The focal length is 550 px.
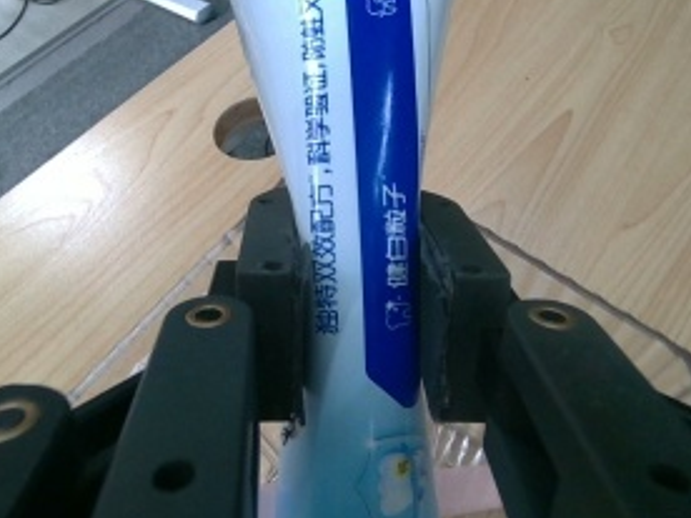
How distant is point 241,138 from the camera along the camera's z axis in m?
0.30

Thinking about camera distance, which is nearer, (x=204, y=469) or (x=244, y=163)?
(x=204, y=469)

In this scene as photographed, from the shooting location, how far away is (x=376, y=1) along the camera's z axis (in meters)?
0.09

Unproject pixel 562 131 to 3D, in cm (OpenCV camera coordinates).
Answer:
(10.7, -6.4, 27.5)

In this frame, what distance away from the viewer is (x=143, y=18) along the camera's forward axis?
138.8 cm

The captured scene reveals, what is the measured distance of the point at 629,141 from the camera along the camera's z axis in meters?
0.27

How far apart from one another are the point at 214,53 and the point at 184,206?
0.12 m

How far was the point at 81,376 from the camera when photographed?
0.22 meters

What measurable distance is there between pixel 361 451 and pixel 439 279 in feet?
0.10

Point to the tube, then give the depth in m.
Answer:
(366, 193), 0.089 m

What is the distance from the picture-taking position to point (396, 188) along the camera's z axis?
0.297 feet

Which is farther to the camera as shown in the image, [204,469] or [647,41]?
[647,41]

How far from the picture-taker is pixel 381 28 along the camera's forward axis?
3.43 inches

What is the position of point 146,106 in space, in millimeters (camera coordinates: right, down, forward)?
(-118, -90, 312)

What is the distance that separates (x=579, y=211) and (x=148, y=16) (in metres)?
1.44

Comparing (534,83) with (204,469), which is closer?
(204,469)

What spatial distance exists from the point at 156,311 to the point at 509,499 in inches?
7.65

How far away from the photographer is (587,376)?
6.7 cm
